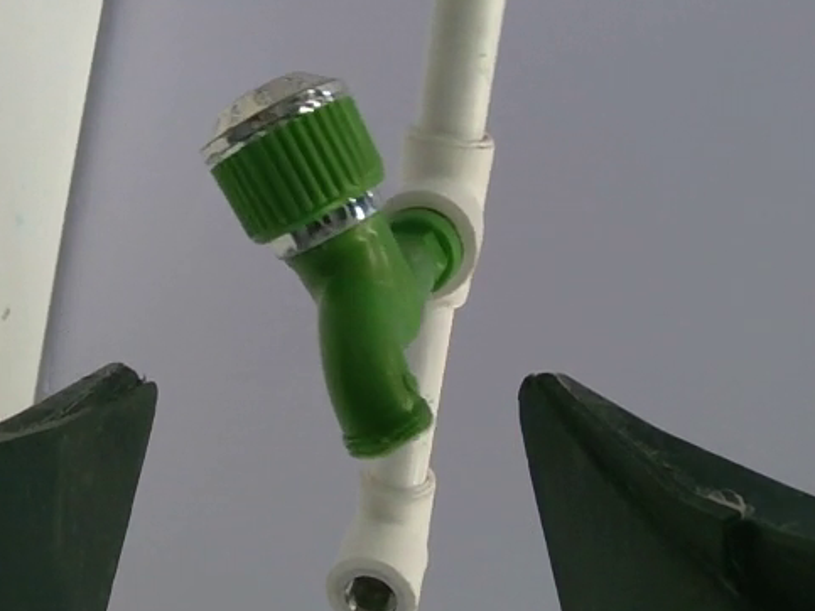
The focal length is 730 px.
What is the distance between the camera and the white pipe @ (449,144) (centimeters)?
24.8 cm
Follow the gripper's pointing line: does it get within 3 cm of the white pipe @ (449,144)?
Nope
